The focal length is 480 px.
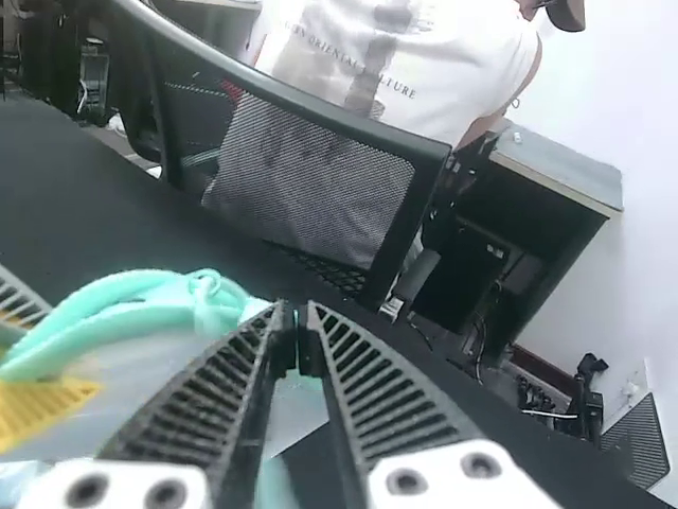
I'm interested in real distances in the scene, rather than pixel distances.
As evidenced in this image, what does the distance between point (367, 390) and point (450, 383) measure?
0.407 metres

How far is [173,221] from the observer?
1.836 feet

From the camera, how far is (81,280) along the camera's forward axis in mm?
435

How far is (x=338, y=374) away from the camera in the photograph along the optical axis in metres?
0.103

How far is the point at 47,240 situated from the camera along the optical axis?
18.30 inches

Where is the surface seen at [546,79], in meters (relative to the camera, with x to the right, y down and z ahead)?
(0.611, -0.483, 1.385)

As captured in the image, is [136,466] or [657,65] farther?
[657,65]

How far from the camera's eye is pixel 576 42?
1.321 metres

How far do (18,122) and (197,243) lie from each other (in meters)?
0.324

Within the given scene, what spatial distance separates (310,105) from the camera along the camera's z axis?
50.2cm

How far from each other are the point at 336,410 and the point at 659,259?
152.0 centimetres

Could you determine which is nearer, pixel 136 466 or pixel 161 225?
pixel 136 466

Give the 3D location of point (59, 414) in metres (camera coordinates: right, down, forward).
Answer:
(-0.076, 0.046, 0.133)

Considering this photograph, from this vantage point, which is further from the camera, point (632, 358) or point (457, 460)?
point (632, 358)

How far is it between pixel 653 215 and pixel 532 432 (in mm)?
1136

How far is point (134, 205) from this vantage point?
1.842ft

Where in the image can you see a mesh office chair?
(319, 180)

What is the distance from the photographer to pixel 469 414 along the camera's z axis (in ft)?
1.470
